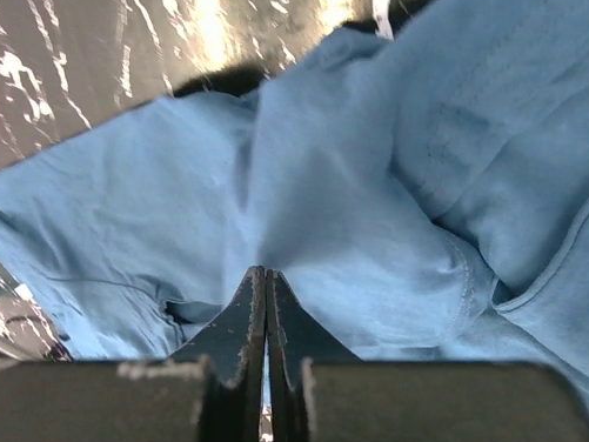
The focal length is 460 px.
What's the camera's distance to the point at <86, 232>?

Roughly 0.328 m

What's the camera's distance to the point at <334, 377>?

Roughly 0.040 m

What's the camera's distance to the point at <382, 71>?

Roughly 0.120 m

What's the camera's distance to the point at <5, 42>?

Roughly 0.254 m

